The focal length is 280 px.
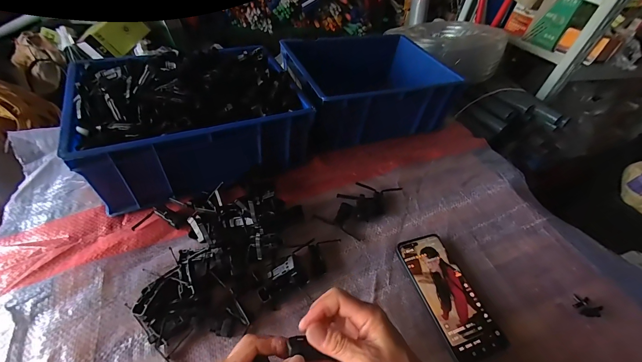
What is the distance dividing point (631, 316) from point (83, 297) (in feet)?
2.385

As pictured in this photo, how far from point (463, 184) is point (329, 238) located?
0.303 meters

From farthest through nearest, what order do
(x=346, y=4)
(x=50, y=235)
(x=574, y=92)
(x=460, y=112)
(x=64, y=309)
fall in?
(x=346, y=4)
(x=574, y=92)
(x=460, y=112)
(x=50, y=235)
(x=64, y=309)

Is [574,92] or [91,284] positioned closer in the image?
[91,284]

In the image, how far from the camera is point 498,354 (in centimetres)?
34.1

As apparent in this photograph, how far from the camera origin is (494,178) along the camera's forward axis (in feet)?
1.876

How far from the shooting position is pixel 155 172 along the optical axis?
0.400 m

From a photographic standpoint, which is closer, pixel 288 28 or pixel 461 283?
pixel 461 283

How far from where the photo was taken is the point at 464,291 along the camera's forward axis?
387mm

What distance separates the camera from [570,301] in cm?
40.4

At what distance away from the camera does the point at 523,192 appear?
0.563 m

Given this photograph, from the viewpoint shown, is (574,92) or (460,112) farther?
(574,92)

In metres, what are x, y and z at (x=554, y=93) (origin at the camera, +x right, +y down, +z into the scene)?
(0.703, -0.264, 0.844)

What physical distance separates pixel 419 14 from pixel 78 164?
5.895 ft

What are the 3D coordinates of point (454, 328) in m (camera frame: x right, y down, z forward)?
(0.168, 0.186, 0.353)

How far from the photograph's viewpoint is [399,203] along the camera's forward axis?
49.5 centimetres

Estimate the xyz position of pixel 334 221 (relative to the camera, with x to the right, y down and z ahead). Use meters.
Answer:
(0.022, 0.065, 0.449)

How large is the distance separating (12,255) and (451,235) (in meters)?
0.636

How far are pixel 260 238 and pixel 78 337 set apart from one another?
0.222 metres

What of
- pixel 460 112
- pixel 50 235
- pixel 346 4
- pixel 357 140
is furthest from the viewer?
pixel 346 4

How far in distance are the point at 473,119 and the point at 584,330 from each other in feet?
1.794

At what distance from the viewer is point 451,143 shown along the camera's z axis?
638 millimetres

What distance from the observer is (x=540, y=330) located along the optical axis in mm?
378
